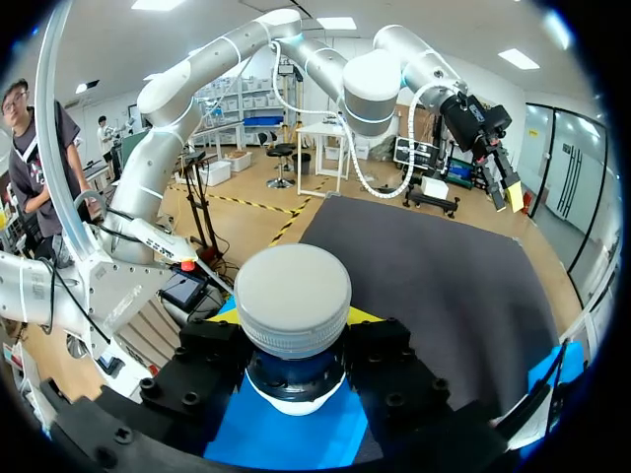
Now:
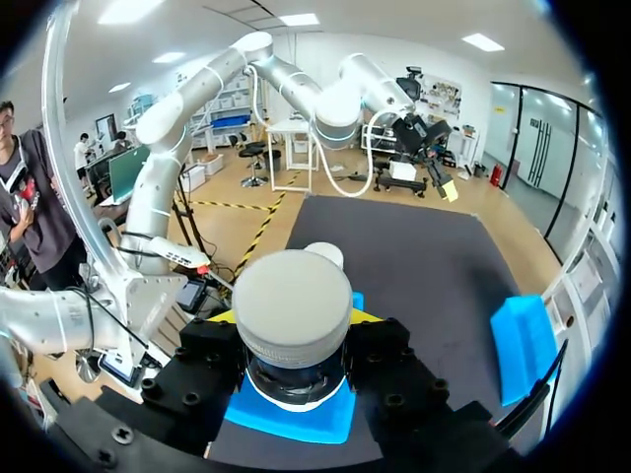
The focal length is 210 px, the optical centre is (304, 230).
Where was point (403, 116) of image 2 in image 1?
[455, 93]
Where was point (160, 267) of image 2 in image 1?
[139, 255]
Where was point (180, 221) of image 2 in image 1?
[195, 213]
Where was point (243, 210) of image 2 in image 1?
[264, 210]
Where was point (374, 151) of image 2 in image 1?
[406, 165]
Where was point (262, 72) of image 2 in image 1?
[288, 49]
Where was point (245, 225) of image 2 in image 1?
[265, 226]
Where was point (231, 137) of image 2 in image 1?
[260, 134]
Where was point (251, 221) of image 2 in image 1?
[271, 222]
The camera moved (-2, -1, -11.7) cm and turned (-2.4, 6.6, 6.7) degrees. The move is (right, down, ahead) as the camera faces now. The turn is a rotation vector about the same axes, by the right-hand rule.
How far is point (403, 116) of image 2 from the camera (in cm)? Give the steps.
In image 1: (455, 93)
Lens distortion: too large to triangulate
Depth by eye ~ 33.1 cm
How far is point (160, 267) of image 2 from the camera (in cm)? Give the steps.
In image 1: (139, 255)
Lens distortion: too large to triangulate
Depth by eye ~ 39.9 cm
